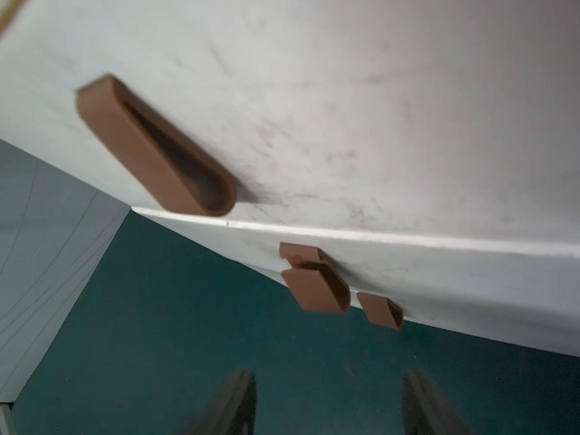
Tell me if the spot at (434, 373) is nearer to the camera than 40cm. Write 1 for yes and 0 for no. 1
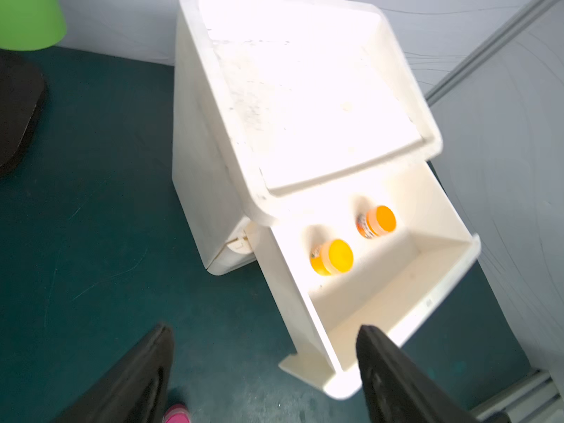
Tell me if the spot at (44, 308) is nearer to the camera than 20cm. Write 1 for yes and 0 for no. 0
